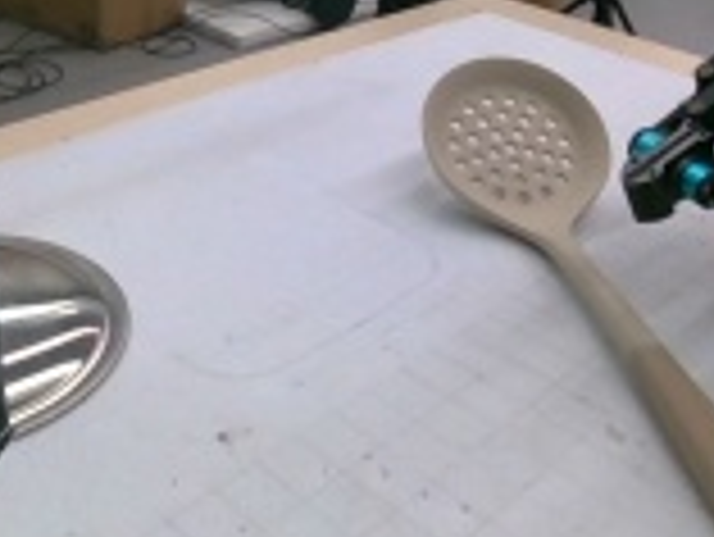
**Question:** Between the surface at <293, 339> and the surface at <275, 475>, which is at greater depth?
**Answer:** surface at <293, 339>

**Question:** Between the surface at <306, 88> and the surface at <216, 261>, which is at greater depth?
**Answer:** surface at <306, 88>

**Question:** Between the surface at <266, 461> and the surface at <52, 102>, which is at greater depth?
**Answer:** surface at <52, 102>

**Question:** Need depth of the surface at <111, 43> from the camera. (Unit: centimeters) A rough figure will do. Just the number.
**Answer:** 241

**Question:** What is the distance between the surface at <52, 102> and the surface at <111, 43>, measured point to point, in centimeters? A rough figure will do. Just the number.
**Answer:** 35

